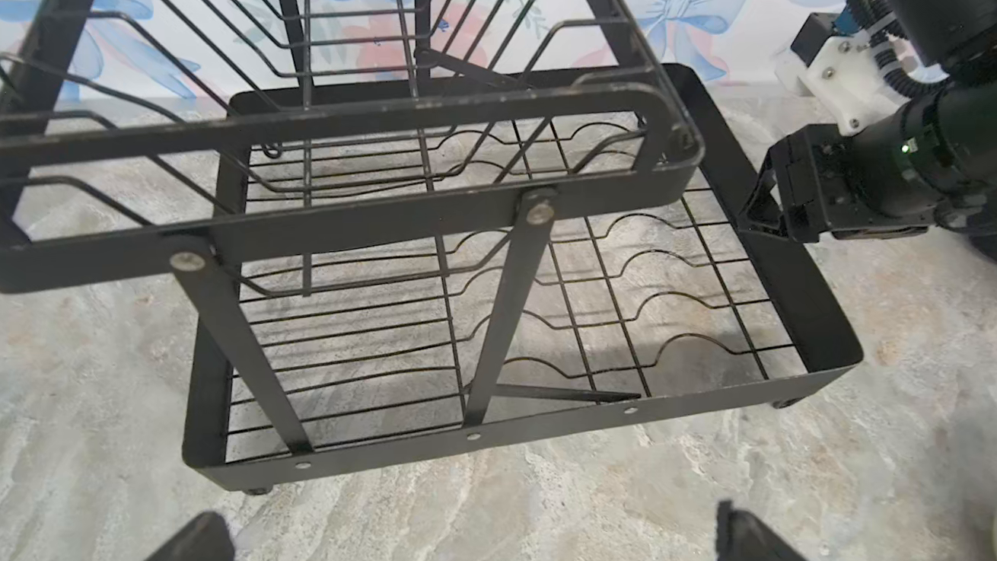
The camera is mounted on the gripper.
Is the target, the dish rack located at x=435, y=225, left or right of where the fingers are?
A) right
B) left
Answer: B
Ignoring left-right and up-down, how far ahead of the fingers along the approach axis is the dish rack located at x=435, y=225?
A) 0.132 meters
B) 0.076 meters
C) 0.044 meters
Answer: B
